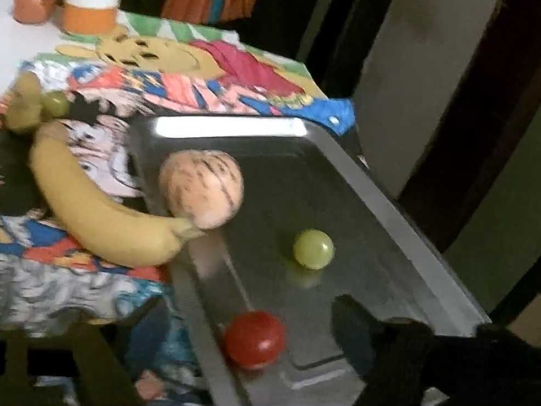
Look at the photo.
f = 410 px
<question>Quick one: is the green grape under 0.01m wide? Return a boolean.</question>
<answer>False</answer>
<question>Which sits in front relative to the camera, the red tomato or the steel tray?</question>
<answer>red tomato</answer>
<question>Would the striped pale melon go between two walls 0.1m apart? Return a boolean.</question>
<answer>True</answer>
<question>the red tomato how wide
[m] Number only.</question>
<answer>0.031</answer>
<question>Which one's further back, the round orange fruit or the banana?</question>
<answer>round orange fruit</answer>
